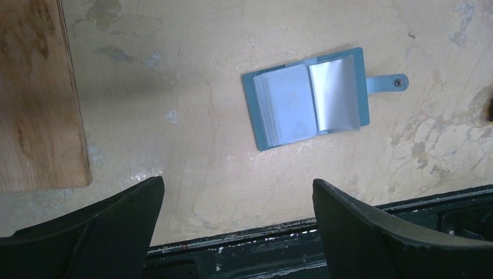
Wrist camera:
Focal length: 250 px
Q1. In this image, is the wooden board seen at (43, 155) less than 58 centimeters from the tips of the fingers? (Y/N)
A1. Y

